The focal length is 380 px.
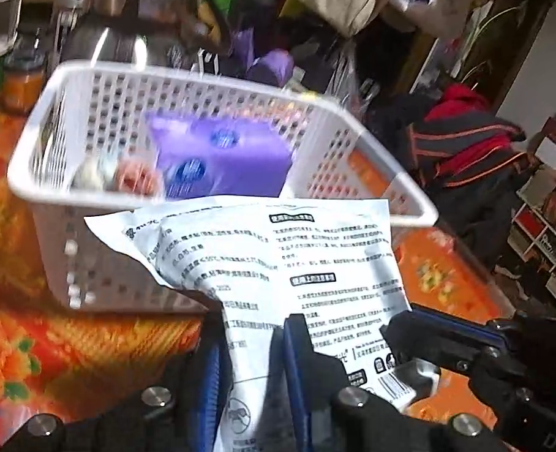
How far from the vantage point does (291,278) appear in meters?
0.136

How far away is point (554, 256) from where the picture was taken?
2179mm

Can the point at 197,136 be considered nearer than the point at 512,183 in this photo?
Yes

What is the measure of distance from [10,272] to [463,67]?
2.477m

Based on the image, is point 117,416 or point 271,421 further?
point 271,421

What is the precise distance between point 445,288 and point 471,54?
221.6 centimetres

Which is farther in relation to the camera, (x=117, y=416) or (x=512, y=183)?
(x=512, y=183)

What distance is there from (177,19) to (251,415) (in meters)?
0.376

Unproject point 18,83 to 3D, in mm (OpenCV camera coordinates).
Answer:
(-321, -180, 366)

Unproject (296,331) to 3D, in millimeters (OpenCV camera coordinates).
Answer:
(6, 32, 112)

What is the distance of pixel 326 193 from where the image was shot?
1.360 ft

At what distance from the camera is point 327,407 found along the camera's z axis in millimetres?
79

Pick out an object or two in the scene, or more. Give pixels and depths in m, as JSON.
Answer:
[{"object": "steel kettle", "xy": [135, 5], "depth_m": 0.321}]

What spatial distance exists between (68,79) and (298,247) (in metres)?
0.267

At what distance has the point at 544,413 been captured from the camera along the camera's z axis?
0.312 ft

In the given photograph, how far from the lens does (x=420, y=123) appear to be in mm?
864

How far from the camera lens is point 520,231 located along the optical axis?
2410 mm

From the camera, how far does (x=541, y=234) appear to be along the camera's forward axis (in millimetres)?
2250
